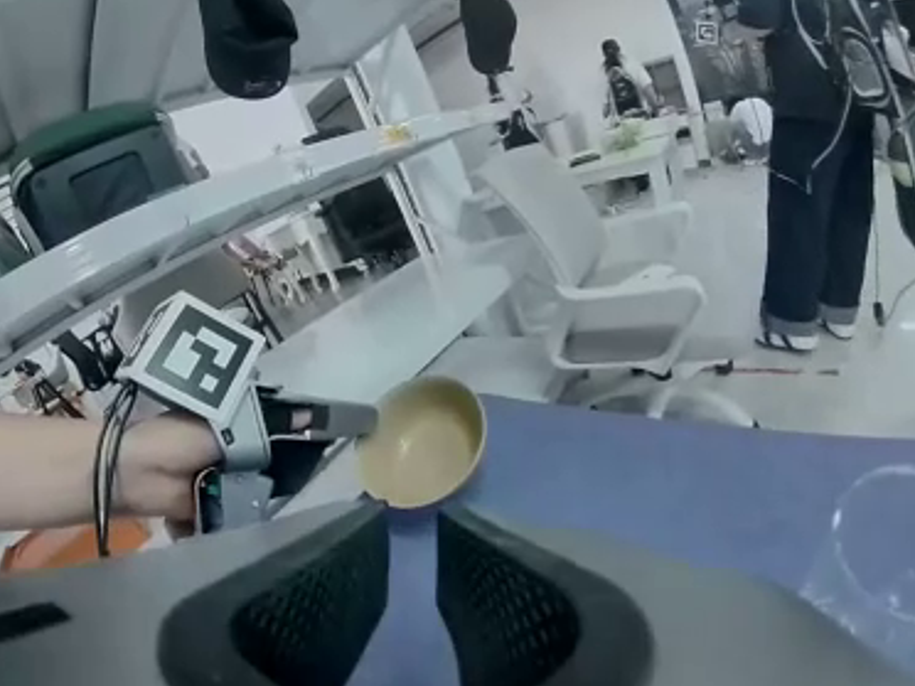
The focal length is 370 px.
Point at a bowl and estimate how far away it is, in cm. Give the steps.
Location: (426, 438)
Endpoints: (380, 402), (463, 485)
Size in the image = √((463 - 380)² + (485 - 402)²) = 117 px
Real size ≈ 10.6 cm
Distance = focal length · real size / size in the image = 370 · 10.6 / 117 = 33.5 cm
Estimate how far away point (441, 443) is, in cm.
33.0
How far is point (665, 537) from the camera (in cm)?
20.7
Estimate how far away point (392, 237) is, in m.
1.917
